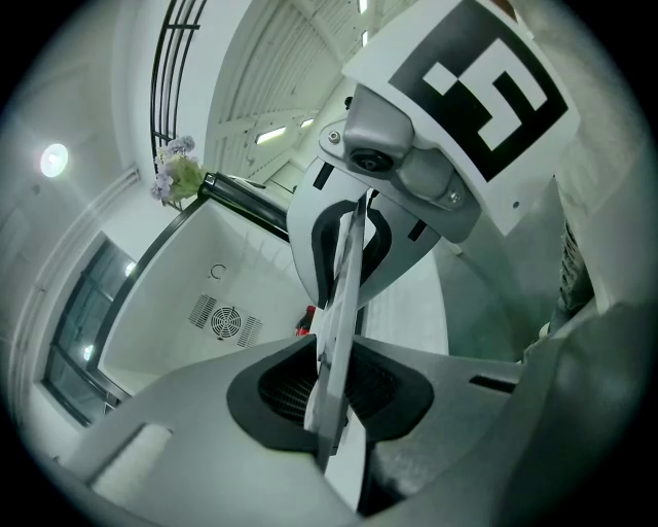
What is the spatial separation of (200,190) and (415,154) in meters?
0.378

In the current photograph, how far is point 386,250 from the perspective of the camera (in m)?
0.107

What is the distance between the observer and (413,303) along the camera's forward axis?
300mm

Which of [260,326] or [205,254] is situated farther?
[260,326]

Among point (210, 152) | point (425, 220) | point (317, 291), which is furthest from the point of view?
point (210, 152)

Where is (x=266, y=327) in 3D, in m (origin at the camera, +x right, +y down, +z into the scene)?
(-0.182, 0.199, 0.428)

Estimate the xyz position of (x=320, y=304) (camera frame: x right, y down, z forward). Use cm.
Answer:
(-0.6, 3.6, 12.9)

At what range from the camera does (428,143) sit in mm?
60

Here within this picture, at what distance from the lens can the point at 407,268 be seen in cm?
10.8

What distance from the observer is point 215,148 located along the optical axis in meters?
1.698

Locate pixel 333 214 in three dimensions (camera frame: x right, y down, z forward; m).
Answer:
(0.004, -0.032, 0.104)

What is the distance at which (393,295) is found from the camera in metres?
0.356

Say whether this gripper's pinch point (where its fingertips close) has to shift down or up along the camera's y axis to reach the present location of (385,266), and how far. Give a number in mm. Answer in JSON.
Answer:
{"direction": "up", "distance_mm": 50}

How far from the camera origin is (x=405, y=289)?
0.337 metres

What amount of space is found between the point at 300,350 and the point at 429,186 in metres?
0.114

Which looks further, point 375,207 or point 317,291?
point 317,291

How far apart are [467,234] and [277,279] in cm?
46.8

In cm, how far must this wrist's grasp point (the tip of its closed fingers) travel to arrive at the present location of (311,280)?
4.5

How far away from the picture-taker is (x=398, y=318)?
1.013 feet

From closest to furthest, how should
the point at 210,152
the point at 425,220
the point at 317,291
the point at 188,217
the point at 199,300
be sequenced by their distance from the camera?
the point at 425,220 → the point at 317,291 → the point at 188,217 → the point at 199,300 → the point at 210,152

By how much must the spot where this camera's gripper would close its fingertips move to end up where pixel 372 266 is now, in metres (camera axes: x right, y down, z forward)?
(0.026, -0.050, 0.003)

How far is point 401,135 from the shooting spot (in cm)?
5.5

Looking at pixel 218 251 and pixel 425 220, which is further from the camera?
pixel 218 251

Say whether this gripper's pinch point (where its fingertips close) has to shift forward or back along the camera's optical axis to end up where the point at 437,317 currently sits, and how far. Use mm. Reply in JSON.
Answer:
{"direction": "forward", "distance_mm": 131}

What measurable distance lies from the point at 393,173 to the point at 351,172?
28 mm

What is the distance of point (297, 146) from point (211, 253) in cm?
624.5

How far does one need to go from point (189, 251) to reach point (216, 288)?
6.05 inches
